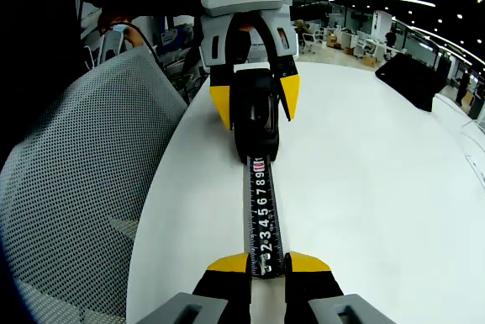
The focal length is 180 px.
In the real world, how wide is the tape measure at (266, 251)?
23 millimetres
